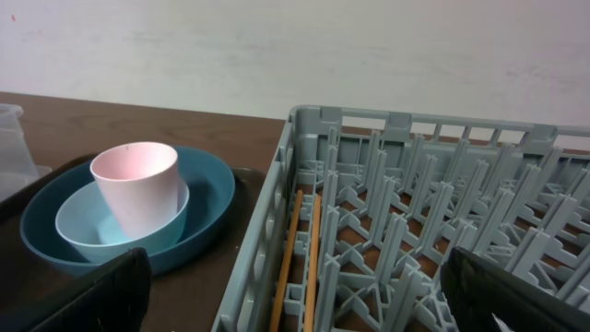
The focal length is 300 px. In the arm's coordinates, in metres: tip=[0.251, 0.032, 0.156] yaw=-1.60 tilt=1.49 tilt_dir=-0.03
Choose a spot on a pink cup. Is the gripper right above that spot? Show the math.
Pink cup: at (134, 170)
Going straight down, the gripper lands: below the image
Offset right in the image ≈ -0.168 m
Offset up in the image ≈ 0.204 m
Image right, in the arm's axes = (cos(yaw), sin(yaw)) = (cos(-1.60), sin(-1.60)) = (-0.029, -1.000)
Image up, in the arm's axes = (-sin(yaw), cos(yaw)) = (1.000, -0.029)
Move = offset right × image right + offset up × image up = -0.168 × (-0.029, -1.000) + 0.204 × (1.000, -0.029) = (0.209, 0.162) m
Goal = tip + move = (0.251, 0.032) + (0.209, 0.162) = (0.460, 0.194) m
Distance to move = √(0.209² + 0.162²) = 0.264 m
Lined up (within 0.02 m)? 0.264 ≥ 0.02, so no
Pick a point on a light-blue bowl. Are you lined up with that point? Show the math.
Light-blue bowl: at (87, 225)
Going straight down, the gripper lands: below the image
Offset right in the image ≈ -0.211 m
Offset up in the image ≈ 0.168 m
Image right, in the arm's axes = (cos(yaw), sin(yaw)) = (cos(-1.60), sin(-1.60)) = (-0.029, -1.000)
Image up, in the arm's axes = (-sin(yaw), cos(yaw)) = (1.000, -0.029)
Move = offset right × image right + offset up × image up = -0.211 × (-0.029, -1.000) + 0.168 × (1.000, -0.029) = (0.174, 0.206) m
Goal = tip + move = (0.251, 0.032) + (0.174, 0.206) = (0.425, 0.238) m
Distance to move = √(0.174² + 0.206²) = 0.270 m
Lined up (within 0.02 m)? 0.270 ≥ 0.02, so no
